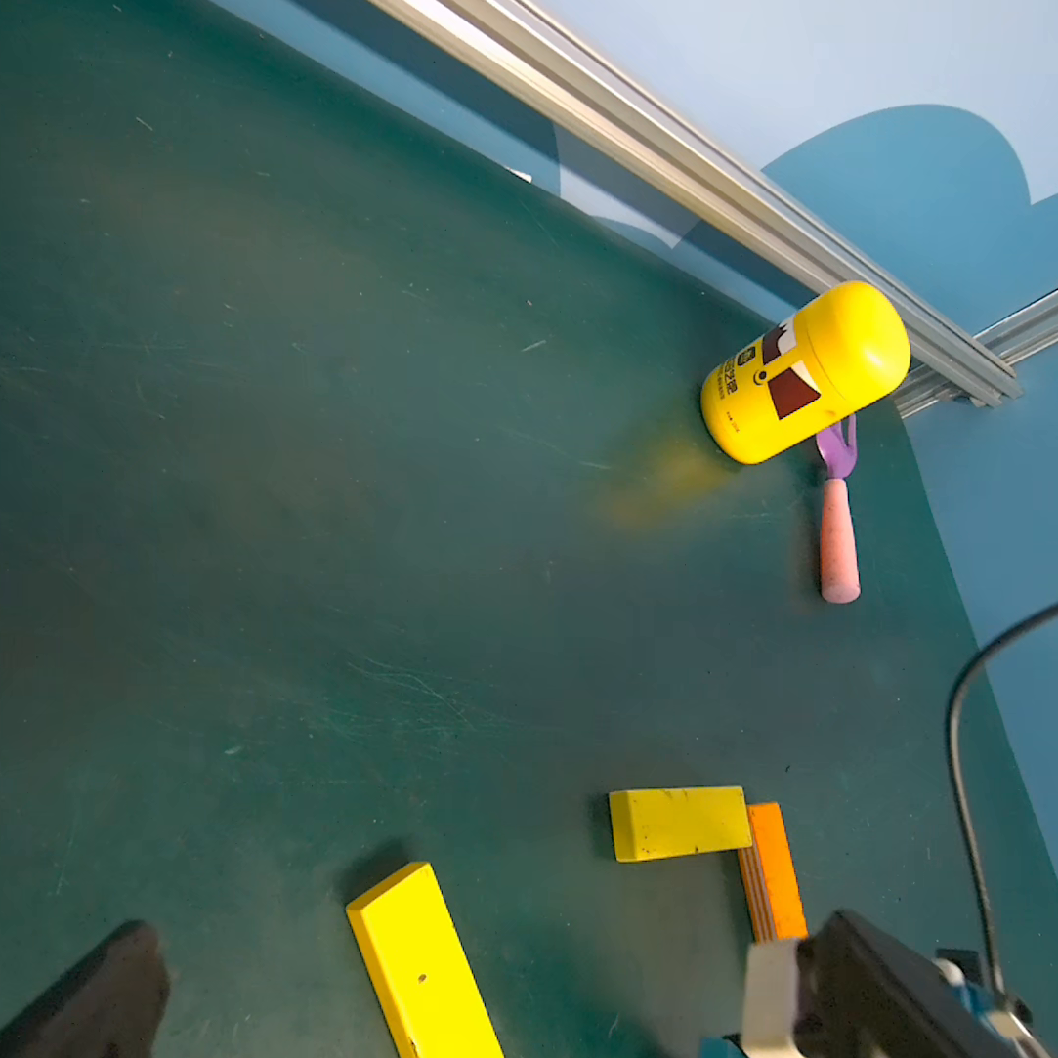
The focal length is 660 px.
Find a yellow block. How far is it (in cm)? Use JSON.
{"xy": [406, 941], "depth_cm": 22.0}
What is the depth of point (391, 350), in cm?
30.9
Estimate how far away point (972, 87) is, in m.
0.413
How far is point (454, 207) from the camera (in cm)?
36.6
